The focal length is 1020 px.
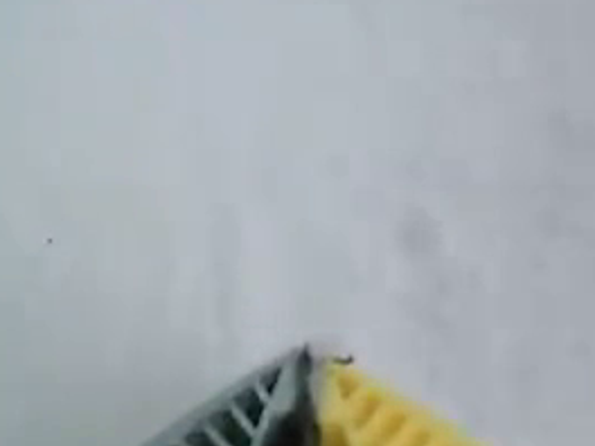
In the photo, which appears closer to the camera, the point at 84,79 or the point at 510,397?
the point at 510,397

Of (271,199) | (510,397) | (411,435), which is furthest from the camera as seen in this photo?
(271,199)

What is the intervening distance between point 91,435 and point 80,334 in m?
0.021

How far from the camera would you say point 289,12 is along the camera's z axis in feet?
0.723

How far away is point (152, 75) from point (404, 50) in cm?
5.6

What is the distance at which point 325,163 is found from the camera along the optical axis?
202 mm

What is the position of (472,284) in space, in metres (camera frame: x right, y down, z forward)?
(0.031, 0.011, 0.183)

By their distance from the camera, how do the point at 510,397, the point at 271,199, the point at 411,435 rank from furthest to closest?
the point at 271,199 → the point at 510,397 → the point at 411,435

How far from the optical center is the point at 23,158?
223 mm

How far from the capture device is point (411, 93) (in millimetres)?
203

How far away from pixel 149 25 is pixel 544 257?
104 millimetres

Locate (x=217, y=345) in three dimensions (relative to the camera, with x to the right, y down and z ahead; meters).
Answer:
(-0.015, 0.023, 0.192)

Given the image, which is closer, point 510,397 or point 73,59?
point 510,397

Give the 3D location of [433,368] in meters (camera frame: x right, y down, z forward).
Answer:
(0.024, 0.025, 0.178)

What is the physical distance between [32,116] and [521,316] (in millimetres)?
116

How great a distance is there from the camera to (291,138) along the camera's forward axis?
206 millimetres

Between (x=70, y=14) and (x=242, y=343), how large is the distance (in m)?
0.094

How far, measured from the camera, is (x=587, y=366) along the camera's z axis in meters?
0.170

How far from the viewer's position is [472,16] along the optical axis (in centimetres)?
20.7

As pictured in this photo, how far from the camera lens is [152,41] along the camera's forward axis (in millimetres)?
227

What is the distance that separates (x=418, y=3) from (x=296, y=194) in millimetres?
49

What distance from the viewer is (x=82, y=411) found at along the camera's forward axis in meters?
0.194
